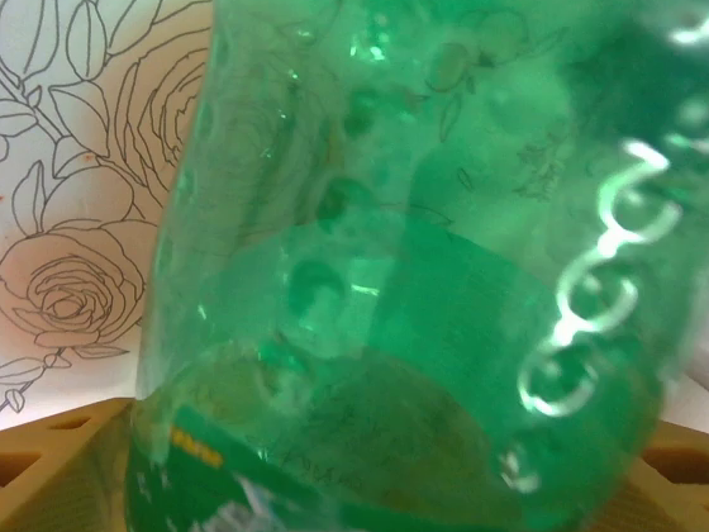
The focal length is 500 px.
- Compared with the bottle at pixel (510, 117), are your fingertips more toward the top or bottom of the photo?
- Bottom.
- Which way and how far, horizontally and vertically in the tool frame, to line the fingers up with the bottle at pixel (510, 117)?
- 1.2 in right / 2.1 in up.
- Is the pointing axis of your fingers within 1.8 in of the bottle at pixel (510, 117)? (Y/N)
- N.
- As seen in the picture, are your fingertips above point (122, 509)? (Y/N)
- Y.
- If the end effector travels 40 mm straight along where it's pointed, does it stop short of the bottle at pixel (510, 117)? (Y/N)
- N.
